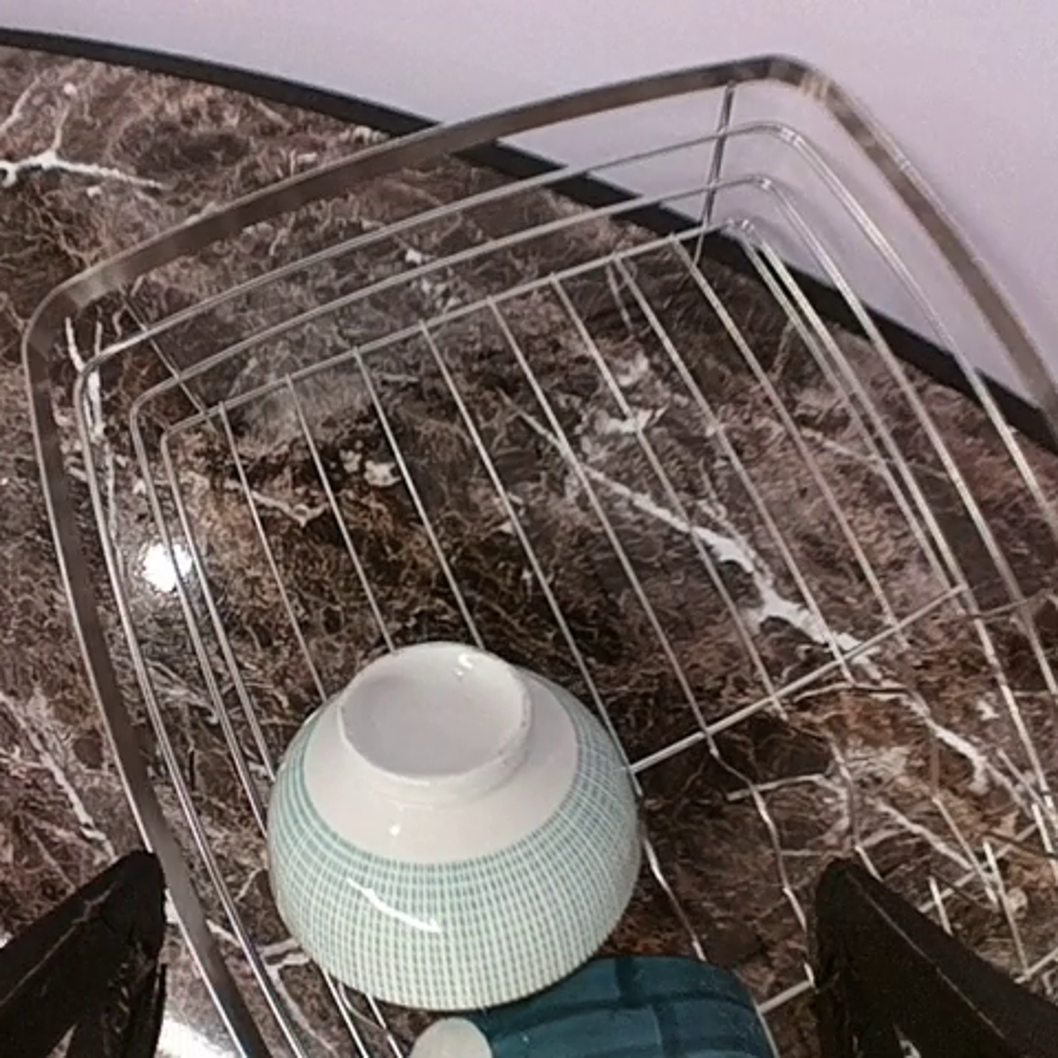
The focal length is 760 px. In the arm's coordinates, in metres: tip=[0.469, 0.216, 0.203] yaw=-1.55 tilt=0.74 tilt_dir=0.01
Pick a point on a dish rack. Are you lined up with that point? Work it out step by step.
Dish rack: at (574, 441)
Going straight down, the gripper lands at: (488, 848)
Offset right in the image ≈ 0.036 m
Offset up in the image ≈ 0.149 m
Image right, in the arm's axes = (cos(yaw), sin(yaw)) = (cos(-1.55), sin(-1.55)) = (0.021, -1.000)
Image up, in the arm's axes = (-sin(yaw), cos(yaw)) = (1.000, 0.021)
Move = offset right · image right + offset up · image up = 0.036 · (0.021, -1.000) + 0.149 · (1.000, 0.021) = (0.150, -0.033) m
New position = tip + move = (0.469, 0.216) + (0.150, -0.033) = (0.619, 0.183) m
Length of the move = √(0.150² + (-0.033)²) = 0.154 m
Lined up (within 0.02 m)? 0.154 ≥ 0.02, so no
